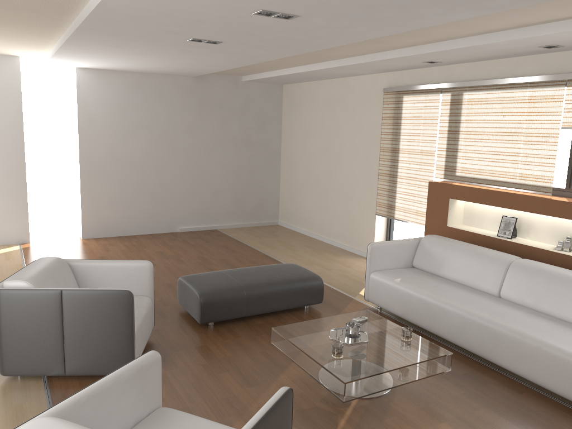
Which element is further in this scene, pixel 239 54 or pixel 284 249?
pixel 284 249

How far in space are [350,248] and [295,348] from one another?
159 inches

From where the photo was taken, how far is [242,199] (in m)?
8.71

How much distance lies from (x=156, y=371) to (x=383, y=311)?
297 centimetres

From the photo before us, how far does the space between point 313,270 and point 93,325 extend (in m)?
3.36

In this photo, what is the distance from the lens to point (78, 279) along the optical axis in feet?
13.0

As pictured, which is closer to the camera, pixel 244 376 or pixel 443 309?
pixel 244 376

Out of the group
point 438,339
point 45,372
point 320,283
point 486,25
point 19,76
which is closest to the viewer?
point 45,372

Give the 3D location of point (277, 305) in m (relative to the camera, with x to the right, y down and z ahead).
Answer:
(-0.08, 0.84, 4.61)

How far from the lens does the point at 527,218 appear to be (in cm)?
498

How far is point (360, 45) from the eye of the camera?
16.2 ft

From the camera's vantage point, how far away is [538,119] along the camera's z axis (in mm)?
4642

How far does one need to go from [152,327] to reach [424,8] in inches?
121

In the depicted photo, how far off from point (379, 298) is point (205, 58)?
3.31 meters

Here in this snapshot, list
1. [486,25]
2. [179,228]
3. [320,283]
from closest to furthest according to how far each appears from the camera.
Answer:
[486,25] < [320,283] < [179,228]

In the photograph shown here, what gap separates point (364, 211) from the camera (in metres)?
6.97

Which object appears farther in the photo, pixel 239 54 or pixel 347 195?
pixel 347 195

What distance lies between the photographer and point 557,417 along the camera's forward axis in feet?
10.3

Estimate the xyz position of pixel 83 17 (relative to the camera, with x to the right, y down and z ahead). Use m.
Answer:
(-1.54, -1.51, 3.78)

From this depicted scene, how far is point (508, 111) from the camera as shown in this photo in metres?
4.90

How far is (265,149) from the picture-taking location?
28.8 ft

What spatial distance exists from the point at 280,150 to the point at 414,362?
6204 millimetres

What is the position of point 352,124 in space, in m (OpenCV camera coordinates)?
(0.96, -1.28, 7.10)
